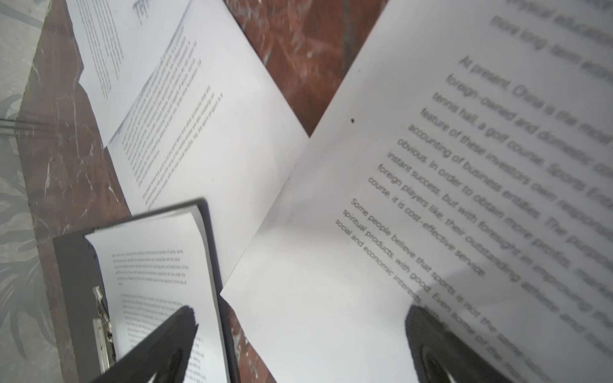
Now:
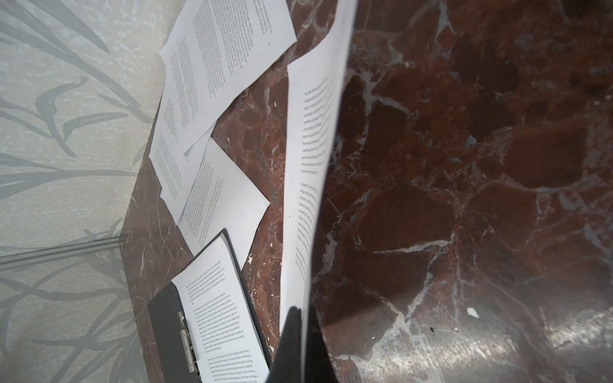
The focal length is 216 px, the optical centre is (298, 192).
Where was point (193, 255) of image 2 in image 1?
[131, 212]
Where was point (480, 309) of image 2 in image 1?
out of view
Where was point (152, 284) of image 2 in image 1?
[61, 217]
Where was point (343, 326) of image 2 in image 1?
out of view
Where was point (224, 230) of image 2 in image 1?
[201, 201]
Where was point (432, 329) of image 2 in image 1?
out of view
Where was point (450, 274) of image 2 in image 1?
out of view
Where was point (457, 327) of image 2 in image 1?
out of view
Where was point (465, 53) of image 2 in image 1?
out of view
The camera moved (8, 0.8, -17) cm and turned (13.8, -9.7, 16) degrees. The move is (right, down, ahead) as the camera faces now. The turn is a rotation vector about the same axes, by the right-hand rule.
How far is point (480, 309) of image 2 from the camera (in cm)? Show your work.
Match in image 1: out of view, so can't triangulate
Estimated depth ≈ 14.4 cm
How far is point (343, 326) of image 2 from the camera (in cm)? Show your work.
Match in image 1: out of view, so can't triangulate
Estimated depth ≈ 21.2 cm
